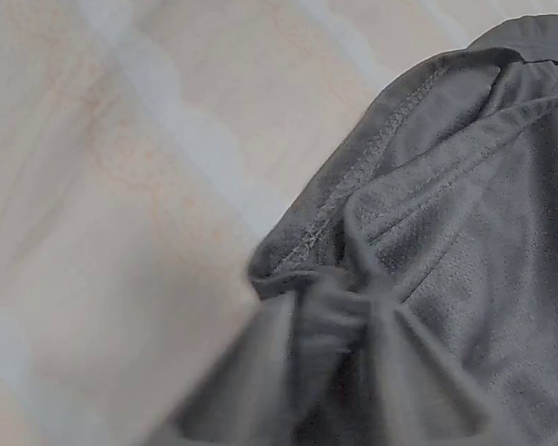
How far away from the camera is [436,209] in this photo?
117 millimetres

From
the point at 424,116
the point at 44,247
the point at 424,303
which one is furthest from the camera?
the point at 424,116

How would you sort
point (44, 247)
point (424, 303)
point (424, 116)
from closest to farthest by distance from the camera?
point (44, 247) → point (424, 303) → point (424, 116)

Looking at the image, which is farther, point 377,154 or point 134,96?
point 377,154

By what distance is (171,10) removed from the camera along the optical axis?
0.11 meters

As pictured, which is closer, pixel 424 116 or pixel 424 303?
pixel 424 303

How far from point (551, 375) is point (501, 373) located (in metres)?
0.03

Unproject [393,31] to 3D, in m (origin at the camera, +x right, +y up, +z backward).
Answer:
(0.052, 0.087, -0.146)

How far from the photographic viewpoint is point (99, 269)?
0.299ft

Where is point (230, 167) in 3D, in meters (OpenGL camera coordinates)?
(-0.014, 0.016, -0.107)

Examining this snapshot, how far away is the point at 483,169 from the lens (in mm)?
131

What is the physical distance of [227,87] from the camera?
111mm

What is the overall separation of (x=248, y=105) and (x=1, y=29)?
82 mm

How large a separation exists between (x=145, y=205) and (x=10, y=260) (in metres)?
0.04

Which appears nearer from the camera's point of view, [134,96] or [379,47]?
[134,96]

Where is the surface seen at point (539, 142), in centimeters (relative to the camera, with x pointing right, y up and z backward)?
(13.3, 3.4, -15.6)

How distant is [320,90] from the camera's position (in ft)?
0.41

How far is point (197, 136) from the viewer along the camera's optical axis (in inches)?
4.14

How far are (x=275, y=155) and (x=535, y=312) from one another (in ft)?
0.40

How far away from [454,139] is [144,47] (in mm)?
116

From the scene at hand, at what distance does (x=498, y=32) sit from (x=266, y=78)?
0.16 metres

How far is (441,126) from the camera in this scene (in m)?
0.14

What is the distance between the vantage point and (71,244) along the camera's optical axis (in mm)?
90
